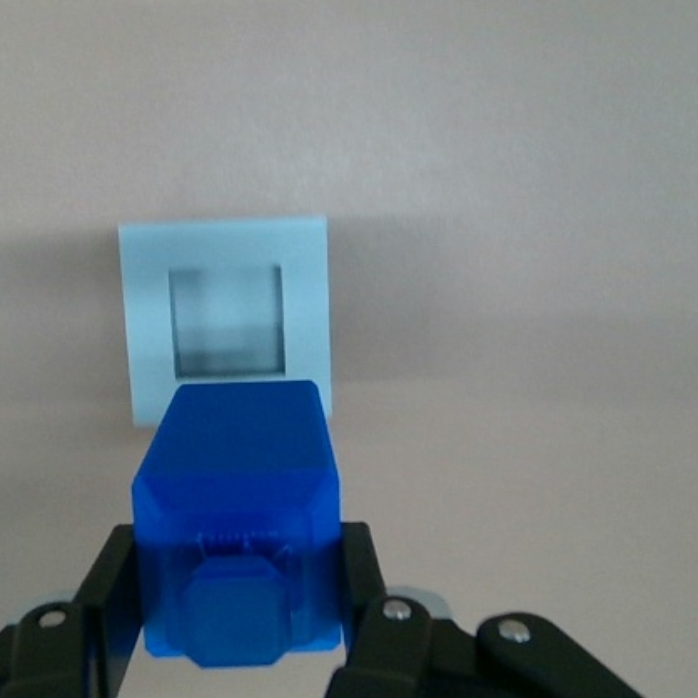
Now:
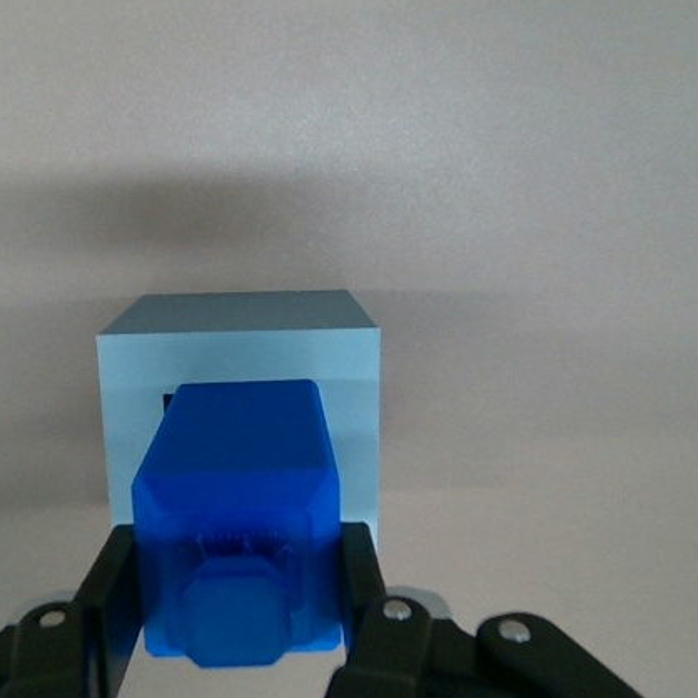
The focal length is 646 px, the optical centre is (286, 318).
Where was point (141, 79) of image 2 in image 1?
[147, 52]
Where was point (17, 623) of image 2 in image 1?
on the gripper
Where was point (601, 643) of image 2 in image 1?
[535, 515]
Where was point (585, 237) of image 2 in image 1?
[501, 171]
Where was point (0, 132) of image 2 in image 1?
[39, 96]
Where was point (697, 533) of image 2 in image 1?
[609, 417]
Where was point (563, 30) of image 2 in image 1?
[475, 8]
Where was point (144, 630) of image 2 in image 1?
on the gripper
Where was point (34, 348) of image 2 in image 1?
[64, 267]
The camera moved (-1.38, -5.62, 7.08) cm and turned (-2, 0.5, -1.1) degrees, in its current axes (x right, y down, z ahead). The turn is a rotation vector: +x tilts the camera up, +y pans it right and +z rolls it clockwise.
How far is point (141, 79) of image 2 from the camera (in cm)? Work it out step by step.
Match in image 1: (147, 52)
Lens distortion: small
With the camera's turn undone = (147, 52) rotated by (2, -0.5, 1.1) degrees = (144, 22)
Disparity in y = 22 - 79 = -57 px
Pixels from centre = 22 - 318 = -296 px
Depth = (focal length * move down - pixels from centre * move ahead) / disparity = (646 * (-5.62) - (-296) * 7.08) / (-57) = (-3630.52 - (-2095.68)) / (-57) = -1534.84 / (-57) = 26.9 cm
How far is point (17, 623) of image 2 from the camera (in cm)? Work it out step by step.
Match in image 1: it moves with the camera, so can't triangulate
Depth ≈ 10.5 cm
